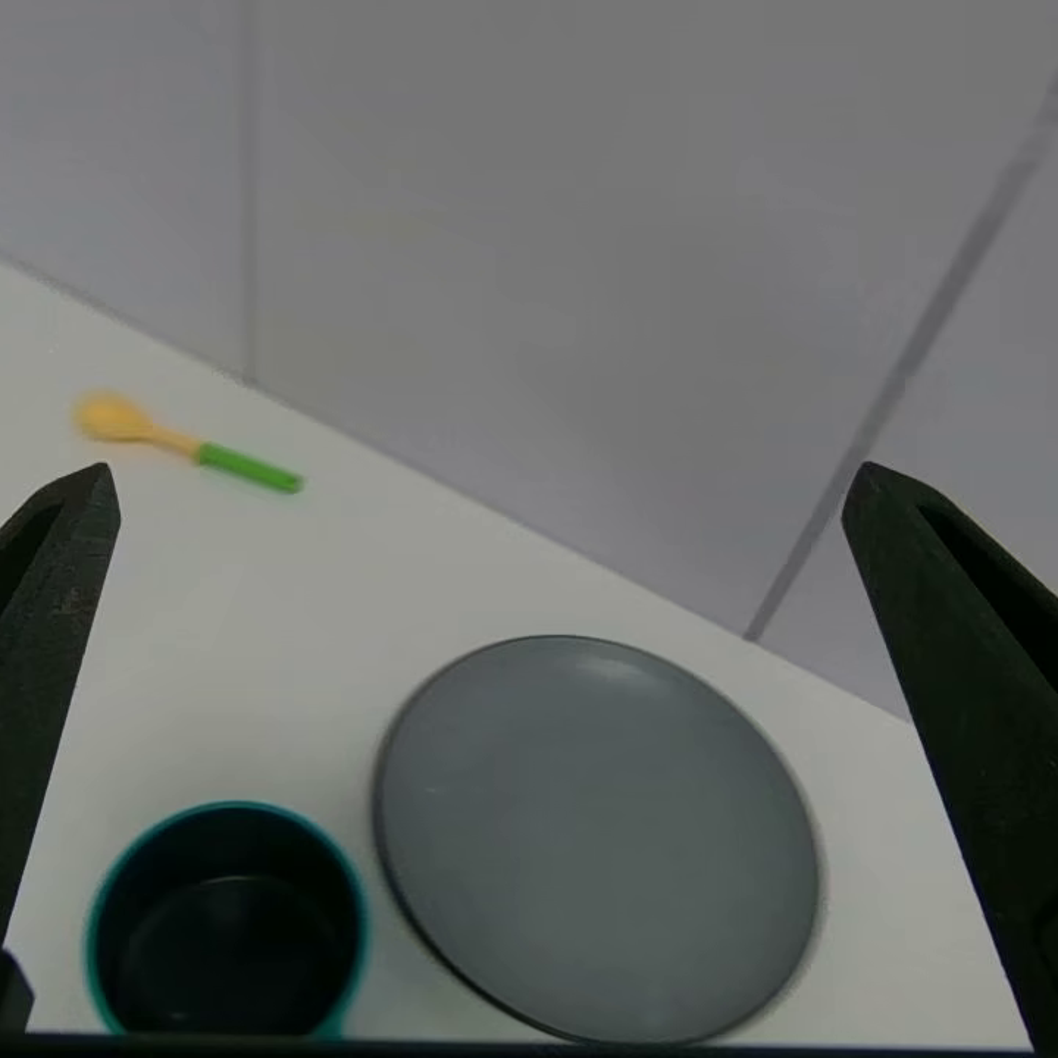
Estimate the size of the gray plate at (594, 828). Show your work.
Actual span ≈ 22.8 cm
Opposite edges: (402, 711), (792, 971)
Span in the image = √((792 − 402)² + (971 − 711)²) = 469 px
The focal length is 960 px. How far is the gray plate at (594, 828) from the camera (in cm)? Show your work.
Distance from the camera = focal length × actual span ÷ span in the image = 960 × 22.8 ÷ 469 = 46.7 cm
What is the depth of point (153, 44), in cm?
62.1
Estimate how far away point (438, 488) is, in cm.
70.1
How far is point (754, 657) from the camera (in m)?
0.62
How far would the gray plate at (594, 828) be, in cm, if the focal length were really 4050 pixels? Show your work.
Distance from the camera = focal length × actual span ÷ span in the image = 4050 × 22.8 ÷ 469 = 196.9 cm
